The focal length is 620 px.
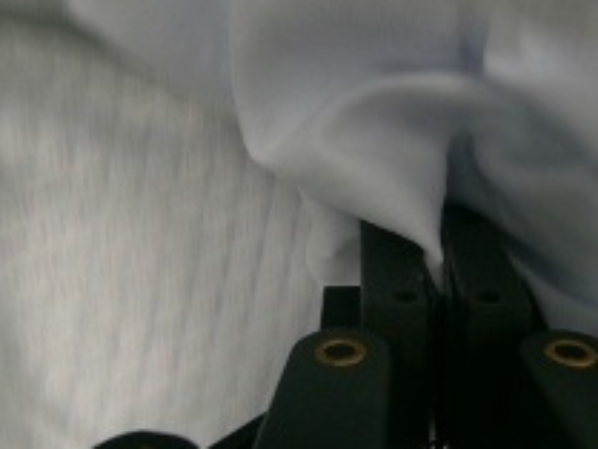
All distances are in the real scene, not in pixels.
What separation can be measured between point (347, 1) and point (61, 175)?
54 millimetres

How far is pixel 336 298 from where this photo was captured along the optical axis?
8.8 centimetres

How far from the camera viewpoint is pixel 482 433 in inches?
3.01

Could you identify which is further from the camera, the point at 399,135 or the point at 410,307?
the point at 399,135

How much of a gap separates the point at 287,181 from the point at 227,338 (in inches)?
1.10

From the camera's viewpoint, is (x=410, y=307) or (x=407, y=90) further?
(x=407, y=90)

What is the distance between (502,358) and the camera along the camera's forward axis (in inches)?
2.92

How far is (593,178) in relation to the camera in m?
0.10

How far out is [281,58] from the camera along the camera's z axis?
100 mm

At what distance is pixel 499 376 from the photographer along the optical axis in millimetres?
74

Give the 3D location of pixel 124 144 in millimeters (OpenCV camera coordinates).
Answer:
(-28, -13, 104)

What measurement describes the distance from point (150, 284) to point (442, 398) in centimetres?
5.1

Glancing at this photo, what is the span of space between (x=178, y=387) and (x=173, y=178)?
0.113 ft

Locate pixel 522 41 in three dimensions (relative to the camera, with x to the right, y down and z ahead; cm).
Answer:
(3.6, -3.0, 9.8)

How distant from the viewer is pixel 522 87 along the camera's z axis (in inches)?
3.79

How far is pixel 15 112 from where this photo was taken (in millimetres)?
104

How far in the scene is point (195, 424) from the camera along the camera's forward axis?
105mm

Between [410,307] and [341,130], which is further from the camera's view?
[341,130]

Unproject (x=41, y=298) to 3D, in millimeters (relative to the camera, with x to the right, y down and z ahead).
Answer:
(-40, 12, 103)

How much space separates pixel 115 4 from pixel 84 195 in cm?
3.1
